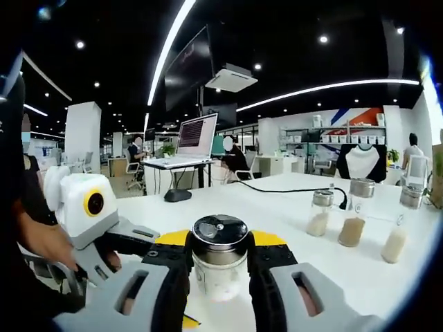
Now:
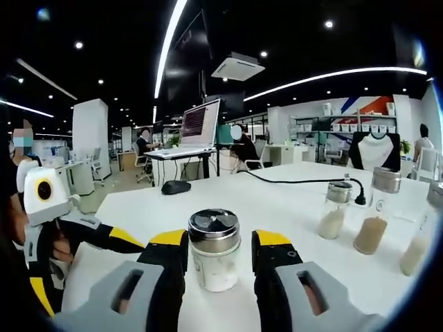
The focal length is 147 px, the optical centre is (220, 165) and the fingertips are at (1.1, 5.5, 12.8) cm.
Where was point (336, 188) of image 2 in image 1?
[320, 195]
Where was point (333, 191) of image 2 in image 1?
[318, 197]
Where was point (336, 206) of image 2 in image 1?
[321, 210]
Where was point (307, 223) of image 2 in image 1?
[297, 223]
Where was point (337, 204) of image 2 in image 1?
[322, 208]
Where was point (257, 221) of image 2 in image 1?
[252, 223]
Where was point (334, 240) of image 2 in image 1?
[321, 237]
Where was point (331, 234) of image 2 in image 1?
[317, 232]
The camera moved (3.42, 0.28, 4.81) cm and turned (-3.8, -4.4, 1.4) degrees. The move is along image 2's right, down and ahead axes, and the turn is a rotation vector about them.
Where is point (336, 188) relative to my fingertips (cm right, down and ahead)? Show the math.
Match in image 1: (320, 195)
Lens distortion: too large to triangulate
Depth ≈ 16.2 cm
Right of the camera ≈ 17.0 cm
Down from the camera ≈ 3.3 cm
Offset = (right, down, depth) − fingertips = (17.0, 3.3, 16.2) − (1.1, 5.5, 12.8) = (15.9, -2.2, 3.4) cm
Would the fingertips close on that exact spot? no
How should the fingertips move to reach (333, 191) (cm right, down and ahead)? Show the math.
Match in image 1: (318, 197)
Lens distortion: too large to triangulate
Depth ≈ 16.5 cm
Right of the camera ≈ 16.7 cm
Down from the camera ≈ 3.7 cm
Offset = (right, down, depth) − fingertips = (16.7, 3.7, 16.5) − (1.1, 5.5, 12.8) = (15.6, -1.8, 3.7) cm
Would the fingertips close on that exact spot? no
